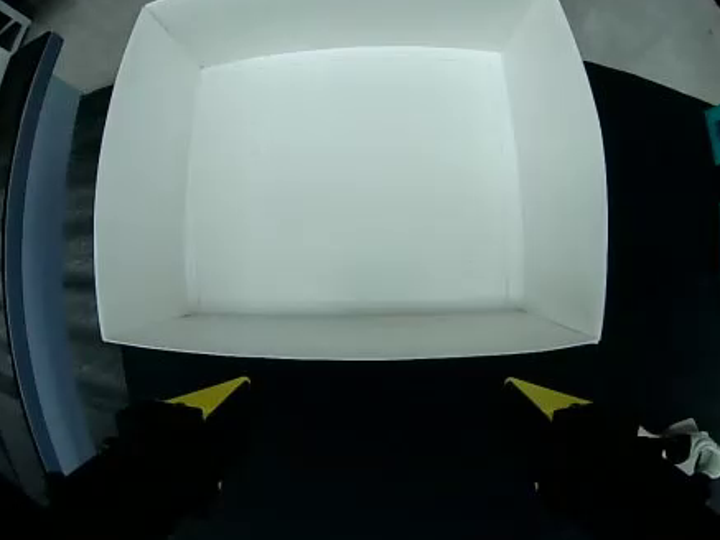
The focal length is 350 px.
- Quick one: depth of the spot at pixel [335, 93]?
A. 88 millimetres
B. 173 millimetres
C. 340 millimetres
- C
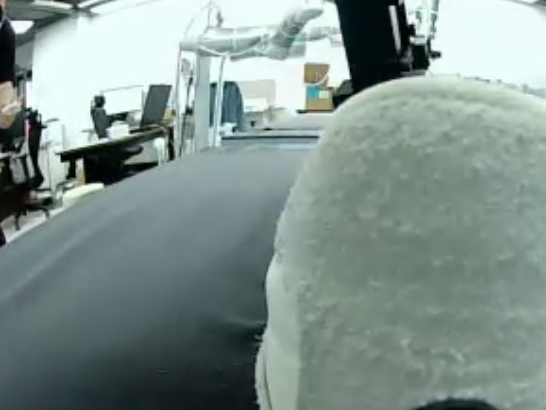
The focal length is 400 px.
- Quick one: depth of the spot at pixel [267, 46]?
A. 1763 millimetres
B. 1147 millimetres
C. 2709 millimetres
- A
